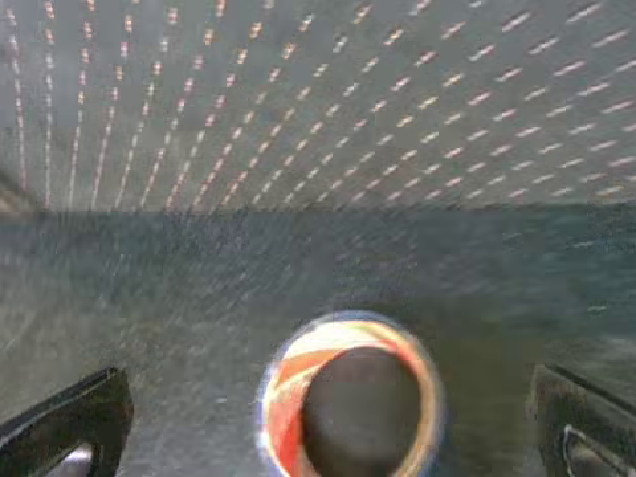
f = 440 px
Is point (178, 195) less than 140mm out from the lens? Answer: No
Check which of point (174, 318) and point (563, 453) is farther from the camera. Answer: Point (174, 318)
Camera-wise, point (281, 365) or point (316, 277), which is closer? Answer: Point (281, 365)
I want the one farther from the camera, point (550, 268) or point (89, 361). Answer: Point (89, 361)
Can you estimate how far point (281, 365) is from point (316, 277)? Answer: 88mm
